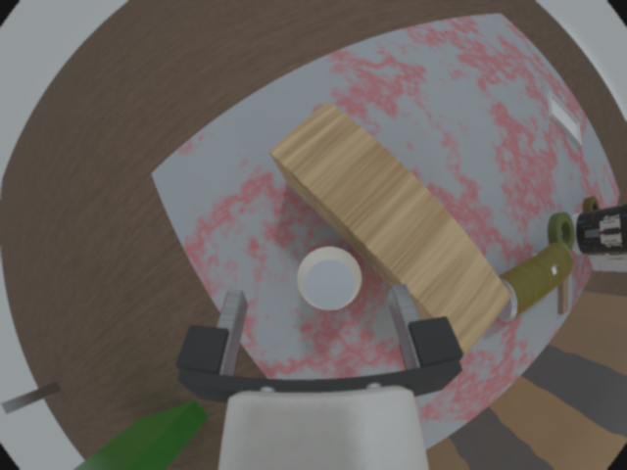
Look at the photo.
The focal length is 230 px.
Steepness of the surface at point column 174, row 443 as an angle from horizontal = 90°
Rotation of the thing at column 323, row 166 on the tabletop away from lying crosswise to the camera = 45°
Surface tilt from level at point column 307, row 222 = 0°
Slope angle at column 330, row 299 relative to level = 0°
